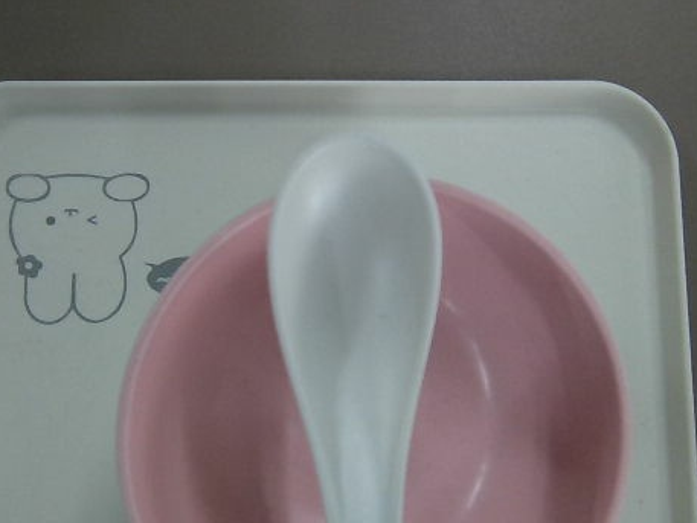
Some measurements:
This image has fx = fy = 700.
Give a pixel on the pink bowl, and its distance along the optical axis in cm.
(531,418), 24.0 cm
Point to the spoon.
(356,356)
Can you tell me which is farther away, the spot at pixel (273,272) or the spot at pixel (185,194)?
the spot at pixel (185,194)
